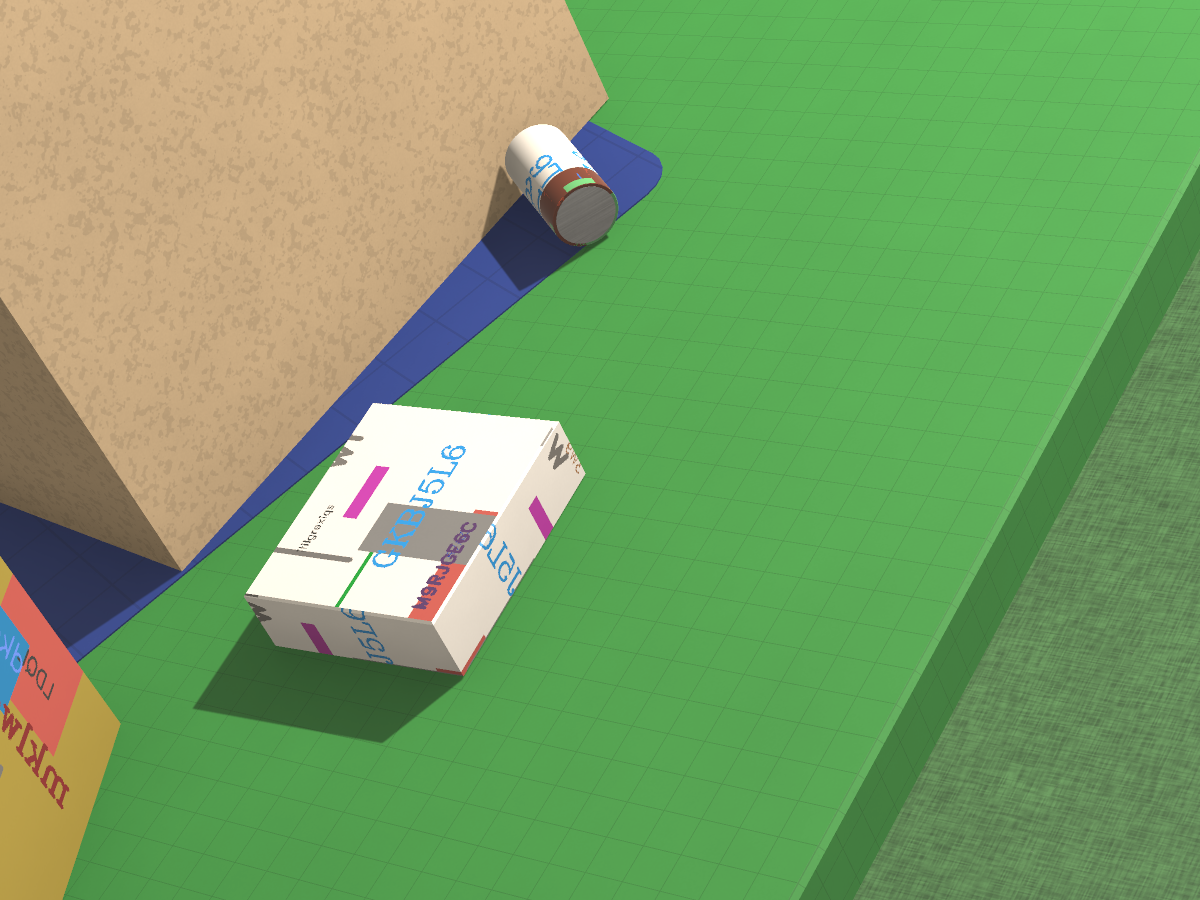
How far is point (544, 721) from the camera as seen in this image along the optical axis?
2.991 ft

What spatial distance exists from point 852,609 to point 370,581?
0.523 ft

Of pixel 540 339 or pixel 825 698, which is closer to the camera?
pixel 825 698

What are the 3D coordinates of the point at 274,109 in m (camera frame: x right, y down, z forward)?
(-0.113, -0.118, 1.011)

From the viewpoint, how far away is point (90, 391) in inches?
38.49

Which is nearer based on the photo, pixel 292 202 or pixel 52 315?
pixel 52 315

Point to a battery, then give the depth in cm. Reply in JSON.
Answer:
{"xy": [561, 185], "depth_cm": 106.4}

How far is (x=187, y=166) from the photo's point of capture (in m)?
0.987

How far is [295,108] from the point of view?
1018 mm

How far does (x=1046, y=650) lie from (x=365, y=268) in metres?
0.888

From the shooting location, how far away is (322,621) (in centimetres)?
95.3

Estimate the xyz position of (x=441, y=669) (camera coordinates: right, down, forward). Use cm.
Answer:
(-5.1, 7.1, 94.1)

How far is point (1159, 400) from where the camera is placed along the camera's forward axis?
6.451ft

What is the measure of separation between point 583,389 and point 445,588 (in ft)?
0.389

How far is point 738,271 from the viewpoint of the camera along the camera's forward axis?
1.035 m

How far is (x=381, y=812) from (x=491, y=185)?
287 millimetres

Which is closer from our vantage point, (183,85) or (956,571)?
(956,571)

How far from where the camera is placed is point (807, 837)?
841 millimetres
